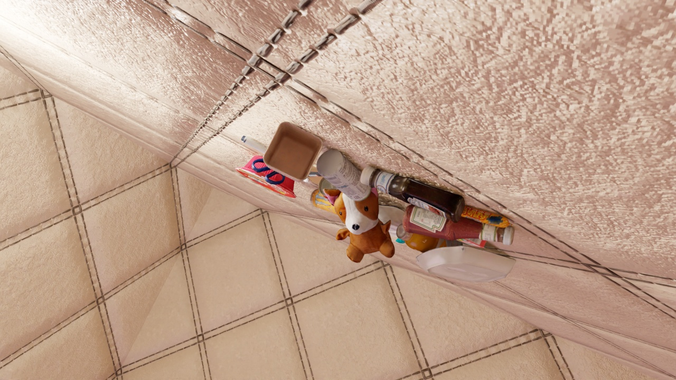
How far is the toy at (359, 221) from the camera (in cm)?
110.6
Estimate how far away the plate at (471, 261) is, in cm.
117.2
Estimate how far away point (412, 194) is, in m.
0.869
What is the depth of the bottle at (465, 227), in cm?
93.1
